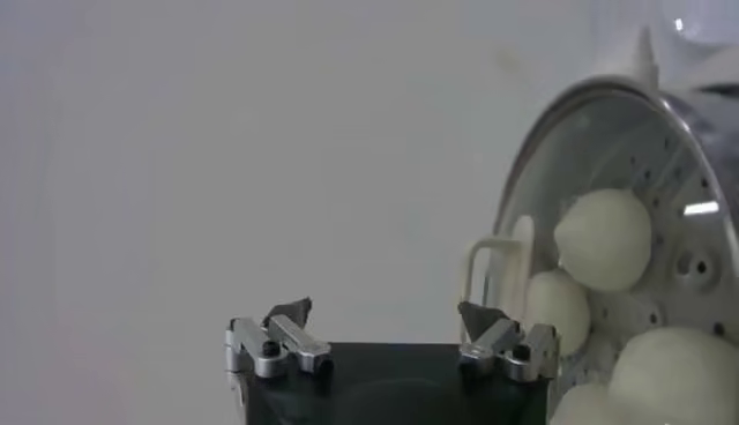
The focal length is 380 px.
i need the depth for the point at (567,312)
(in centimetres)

I'd say 33 centimetres.

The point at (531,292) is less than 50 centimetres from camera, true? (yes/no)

yes

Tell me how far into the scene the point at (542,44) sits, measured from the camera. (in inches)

25 inches.

